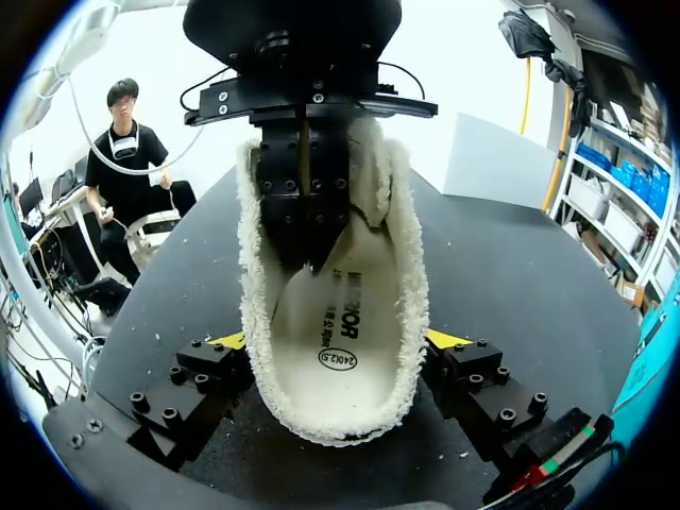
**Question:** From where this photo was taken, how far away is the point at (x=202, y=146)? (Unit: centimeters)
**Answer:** The camera is 114.5 cm from the point at (x=202, y=146).

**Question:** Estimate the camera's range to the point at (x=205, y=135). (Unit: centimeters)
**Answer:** 110.6 cm.

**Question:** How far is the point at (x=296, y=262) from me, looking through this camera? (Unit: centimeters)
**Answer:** About 12.0 cm.

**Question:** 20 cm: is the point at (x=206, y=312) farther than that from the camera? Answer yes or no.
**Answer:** No.

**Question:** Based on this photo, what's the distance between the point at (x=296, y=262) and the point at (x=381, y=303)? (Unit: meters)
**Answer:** Just about 0.050 m.

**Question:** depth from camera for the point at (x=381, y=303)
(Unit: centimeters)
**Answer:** About 10.3 cm from the camera.

